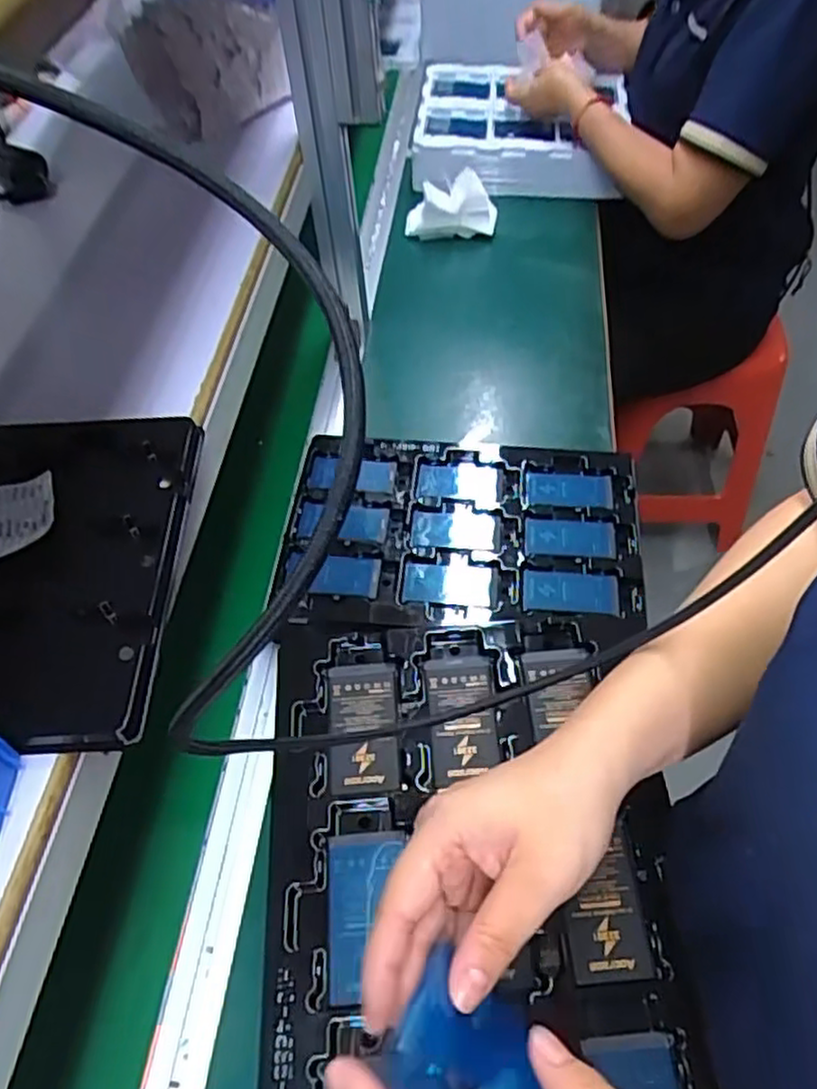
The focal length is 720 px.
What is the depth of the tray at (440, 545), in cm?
67.2
